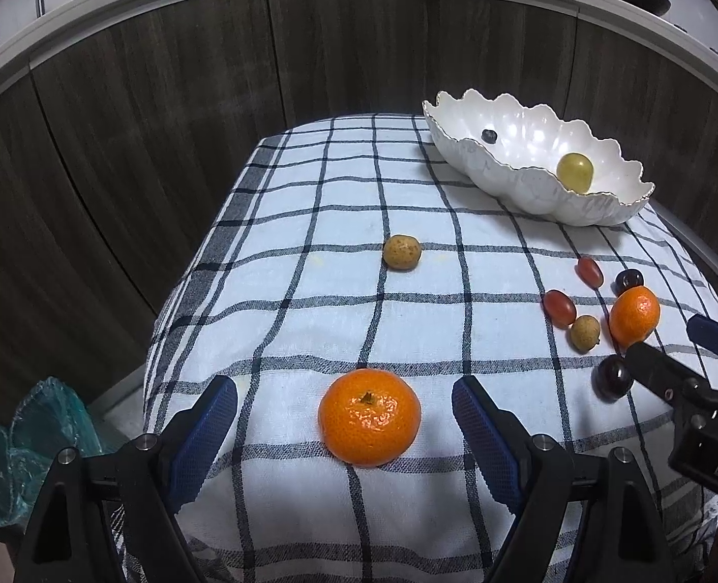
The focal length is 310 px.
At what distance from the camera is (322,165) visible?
33.4cm

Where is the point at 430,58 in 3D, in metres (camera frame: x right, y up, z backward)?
(0.198, 0.614, -0.643)

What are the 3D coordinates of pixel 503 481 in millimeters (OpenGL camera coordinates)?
(39, -50, -66)

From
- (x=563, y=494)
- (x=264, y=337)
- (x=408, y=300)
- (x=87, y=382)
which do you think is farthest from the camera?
(x=87, y=382)

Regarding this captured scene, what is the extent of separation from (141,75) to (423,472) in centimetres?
56.4

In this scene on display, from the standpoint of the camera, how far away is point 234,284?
0.215m

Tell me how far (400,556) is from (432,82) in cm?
92.2

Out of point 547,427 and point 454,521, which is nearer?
point 454,521

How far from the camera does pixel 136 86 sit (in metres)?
0.299

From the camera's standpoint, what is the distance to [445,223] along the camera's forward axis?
26.3cm

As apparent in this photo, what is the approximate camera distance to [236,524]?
0.354ft

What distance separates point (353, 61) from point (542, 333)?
0.640 m

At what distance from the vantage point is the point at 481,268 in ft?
0.740

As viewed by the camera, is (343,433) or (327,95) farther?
(327,95)

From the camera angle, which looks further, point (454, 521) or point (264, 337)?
point (264, 337)

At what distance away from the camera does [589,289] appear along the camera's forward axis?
8.19 inches

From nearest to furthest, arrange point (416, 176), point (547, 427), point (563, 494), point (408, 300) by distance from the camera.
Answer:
point (563, 494) < point (547, 427) < point (408, 300) < point (416, 176)

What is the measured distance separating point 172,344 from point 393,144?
34.4 cm

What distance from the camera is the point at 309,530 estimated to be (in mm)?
111

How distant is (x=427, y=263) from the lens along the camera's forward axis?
229mm

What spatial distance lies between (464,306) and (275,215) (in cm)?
17.8

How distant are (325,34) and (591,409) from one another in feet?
2.235

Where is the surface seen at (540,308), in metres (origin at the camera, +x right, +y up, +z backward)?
(0.131, -0.012, -0.198)
